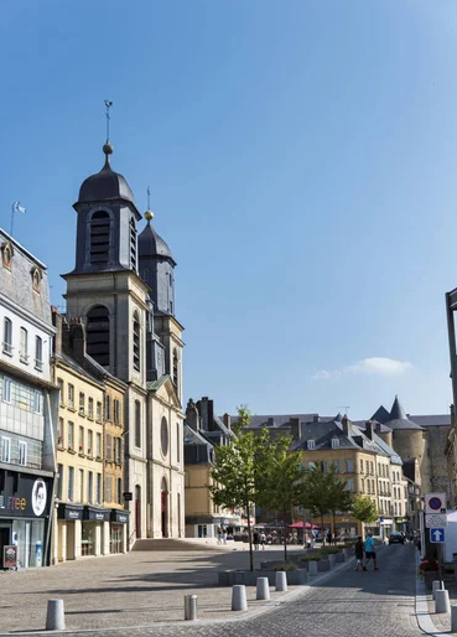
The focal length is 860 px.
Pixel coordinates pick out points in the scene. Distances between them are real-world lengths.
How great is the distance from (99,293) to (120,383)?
864 cm

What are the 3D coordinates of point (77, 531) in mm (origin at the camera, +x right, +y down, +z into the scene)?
(-9057, 12730, 51370)

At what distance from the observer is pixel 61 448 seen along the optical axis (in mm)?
48911

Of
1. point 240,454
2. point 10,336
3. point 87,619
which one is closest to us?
point 87,619

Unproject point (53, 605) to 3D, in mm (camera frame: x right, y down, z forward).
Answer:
(-3309, 5432, 16211)

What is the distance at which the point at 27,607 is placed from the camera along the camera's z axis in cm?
2086

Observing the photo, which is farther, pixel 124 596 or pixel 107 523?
pixel 107 523

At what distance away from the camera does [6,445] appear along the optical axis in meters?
38.8

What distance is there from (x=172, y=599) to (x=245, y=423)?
11.2 m

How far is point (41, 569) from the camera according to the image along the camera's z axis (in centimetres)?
4036

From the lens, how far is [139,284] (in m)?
69.1

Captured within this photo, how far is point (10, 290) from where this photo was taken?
39717 millimetres

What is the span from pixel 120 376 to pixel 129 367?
0.96 m

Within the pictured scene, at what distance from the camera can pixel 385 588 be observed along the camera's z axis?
26.5 metres

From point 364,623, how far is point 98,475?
136ft

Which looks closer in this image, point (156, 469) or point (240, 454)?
point (240, 454)

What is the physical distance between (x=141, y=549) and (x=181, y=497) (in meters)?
16.0

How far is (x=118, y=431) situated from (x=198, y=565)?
21.0 metres

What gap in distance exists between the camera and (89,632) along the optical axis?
611 inches

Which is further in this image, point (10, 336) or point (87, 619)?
point (10, 336)

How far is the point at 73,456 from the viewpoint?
51.0 m

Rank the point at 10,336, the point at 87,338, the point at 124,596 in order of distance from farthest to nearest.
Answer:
the point at 87,338 → the point at 10,336 → the point at 124,596

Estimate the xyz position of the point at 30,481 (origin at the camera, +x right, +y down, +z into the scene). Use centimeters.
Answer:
(-951, 782, 4121)
